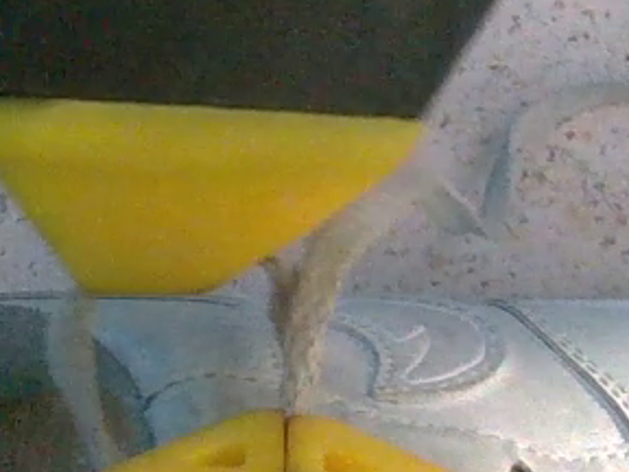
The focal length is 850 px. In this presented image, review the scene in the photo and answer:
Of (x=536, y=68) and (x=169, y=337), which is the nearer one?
(x=169, y=337)

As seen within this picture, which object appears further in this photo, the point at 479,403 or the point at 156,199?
the point at 479,403

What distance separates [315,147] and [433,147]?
174 mm

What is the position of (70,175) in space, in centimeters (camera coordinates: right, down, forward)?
(-1.8, -0.5, 6.3)

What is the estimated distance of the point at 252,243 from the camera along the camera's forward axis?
3.15 inches

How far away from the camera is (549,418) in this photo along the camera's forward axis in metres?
0.140

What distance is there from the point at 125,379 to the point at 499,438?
2.24 inches

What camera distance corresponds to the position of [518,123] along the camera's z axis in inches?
9.05

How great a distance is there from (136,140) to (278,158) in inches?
0.43

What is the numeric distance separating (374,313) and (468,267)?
68 mm

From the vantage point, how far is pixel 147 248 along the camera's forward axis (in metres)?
0.079

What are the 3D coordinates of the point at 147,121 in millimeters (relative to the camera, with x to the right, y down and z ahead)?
(-12, -8, 61)

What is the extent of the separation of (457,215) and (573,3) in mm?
70

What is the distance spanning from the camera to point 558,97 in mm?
229

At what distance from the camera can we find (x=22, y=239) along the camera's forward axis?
265mm

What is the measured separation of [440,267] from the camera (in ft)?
0.731

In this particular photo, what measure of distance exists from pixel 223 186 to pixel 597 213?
168 mm

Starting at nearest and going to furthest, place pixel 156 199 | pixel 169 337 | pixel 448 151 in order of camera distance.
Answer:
pixel 156 199, pixel 169 337, pixel 448 151

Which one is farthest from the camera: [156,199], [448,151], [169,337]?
[448,151]

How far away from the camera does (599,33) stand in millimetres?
232

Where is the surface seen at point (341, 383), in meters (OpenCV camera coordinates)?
(0.004, 0.023, 0.135)

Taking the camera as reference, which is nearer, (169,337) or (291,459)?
(291,459)

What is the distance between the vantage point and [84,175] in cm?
6.3
